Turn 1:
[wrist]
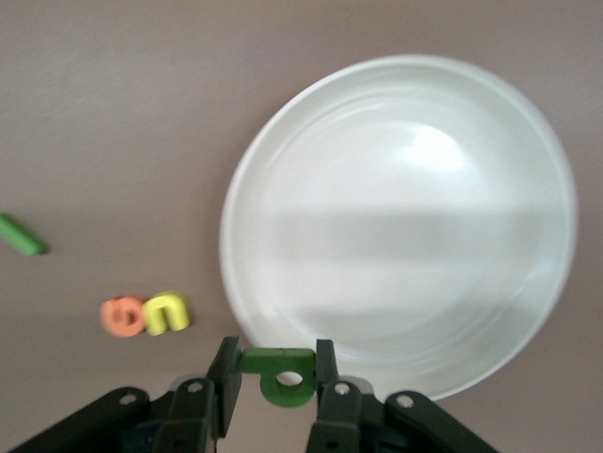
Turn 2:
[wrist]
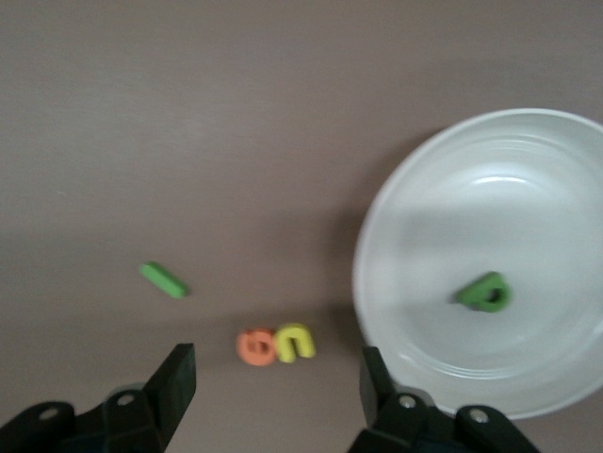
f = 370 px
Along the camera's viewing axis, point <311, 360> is 10.2 inches out.
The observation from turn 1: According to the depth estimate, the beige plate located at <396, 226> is 8.7 inches from the camera.
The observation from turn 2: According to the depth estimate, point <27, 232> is 9.5 inches from the camera.
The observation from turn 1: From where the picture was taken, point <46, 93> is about 8.0 inches away.
